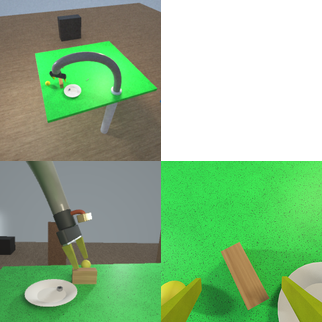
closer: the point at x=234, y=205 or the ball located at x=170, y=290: The ball located at x=170, y=290.
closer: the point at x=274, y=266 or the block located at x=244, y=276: The block located at x=244, y=276.
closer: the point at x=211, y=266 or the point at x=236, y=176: The point at x=211, y=266.
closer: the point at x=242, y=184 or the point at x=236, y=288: The point at x=236, y=288.
